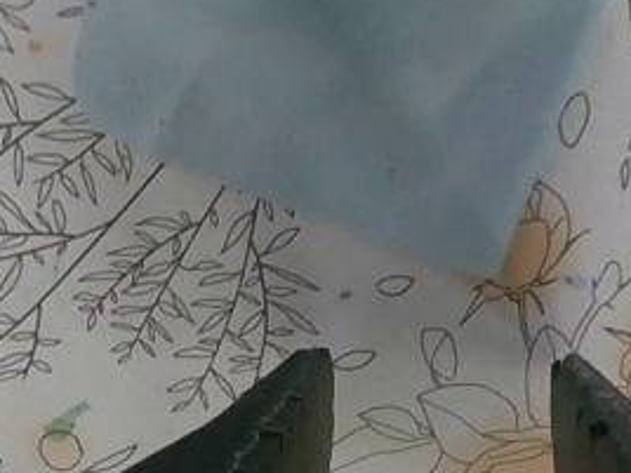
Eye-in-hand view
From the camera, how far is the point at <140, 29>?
The point at <140, 29> has a depth from the camera of 14.6 centimetres.
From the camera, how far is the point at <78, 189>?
The point at <78, 189> has a depth from the camera of 15.6 centimetres.
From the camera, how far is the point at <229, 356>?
The point at <229, 356> has a depth from the camera of 16.2 centimetres.
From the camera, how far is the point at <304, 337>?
The point at <304, 337> has a depth from the camera of 15.8 centimetres.
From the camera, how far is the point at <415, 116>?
The point at <415, 116> has a depth from the camera of 14.3 centimetres.
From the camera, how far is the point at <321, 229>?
The point at <321, 229> has a depth from the camera of 15.1 centimetres.
